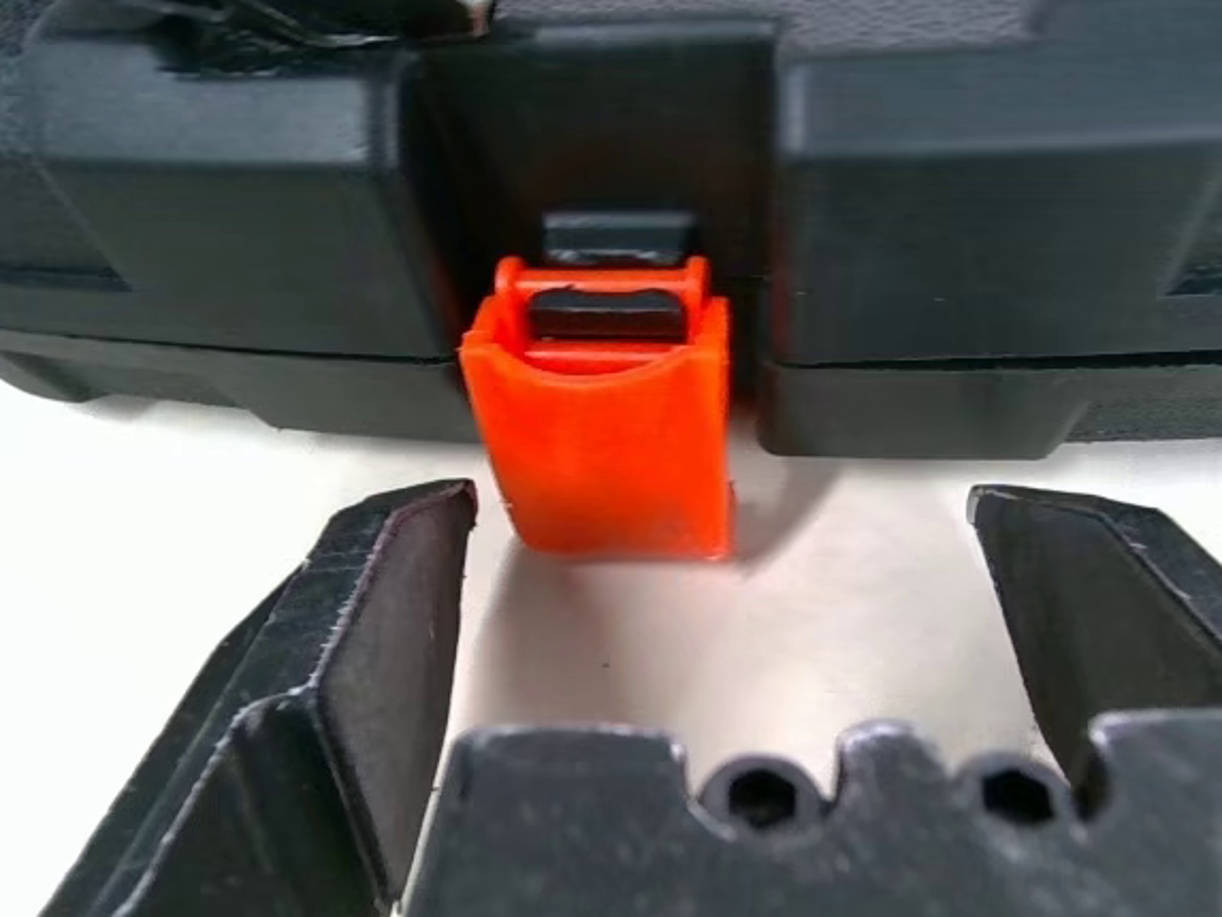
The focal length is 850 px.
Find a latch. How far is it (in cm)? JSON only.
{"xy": [604, 425], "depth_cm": 8.7}
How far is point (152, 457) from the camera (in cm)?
12.6
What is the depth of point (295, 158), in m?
0.074
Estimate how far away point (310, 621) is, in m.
0.064
